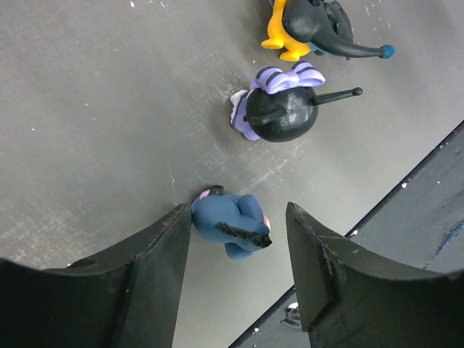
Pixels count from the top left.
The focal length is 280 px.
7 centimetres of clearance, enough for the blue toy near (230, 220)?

Yes

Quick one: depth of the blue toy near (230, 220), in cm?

About 13.3 centimetres

